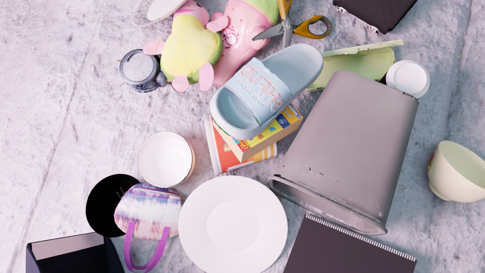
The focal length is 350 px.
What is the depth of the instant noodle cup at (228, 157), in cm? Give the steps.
Opposite edges: (207, 144), (276, 144)
Actual size ≈ 13.4 cm
Size in pixels = 276 − 207 = 69 px
Distance from the camera = focal length × actual size ÷ size in pixels = 350 × 13.4 ÷ 69 = 68.0 cm
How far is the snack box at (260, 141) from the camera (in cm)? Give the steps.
Opposite edges: (225, 142), (291, 103)
Actual size ≈ 13.3 cm
Size in pixels = √((291 − 225)² + (142 − 103)²) = 77 px
Distance from the camera = focal length × actual size ÷ size in pixels = 350 × 13.3 ÷ 77 = 60.5 cm
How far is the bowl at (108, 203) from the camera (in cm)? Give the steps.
Opposite edges: (121, 173), (103, 236)
Actual size ≈ 13.1 cm
Size in pixels = √((121 − 103)² + (236 − 173)²) = 66 px
Distance from the camera = focal length × actual size ÷ size in pixels = 350 × 13.1 ÷ 66 = 69.5 cm
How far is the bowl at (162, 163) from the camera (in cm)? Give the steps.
Opposite edges: (137, 159), (195, 159)
Actual size ≈ 11.8 cm
Size in pixels = 195 − 137 = 58 px
Distance from the camera = focal length × actual size ÷ size in pixels = 350 × 11.8 ÷ 58 = 71.2 cm
